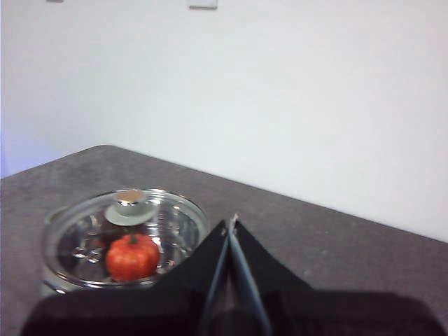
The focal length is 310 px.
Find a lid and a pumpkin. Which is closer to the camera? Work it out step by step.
Lid: at (81, 231), depth ≈ 53.0 cm
Pumpkin: at (133, 255), depth ≈ 48.0 cm
Depths: 48.0 < 53.0
Answer: pumpkin
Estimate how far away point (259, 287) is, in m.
0.079
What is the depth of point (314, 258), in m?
0.655
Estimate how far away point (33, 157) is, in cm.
141.4
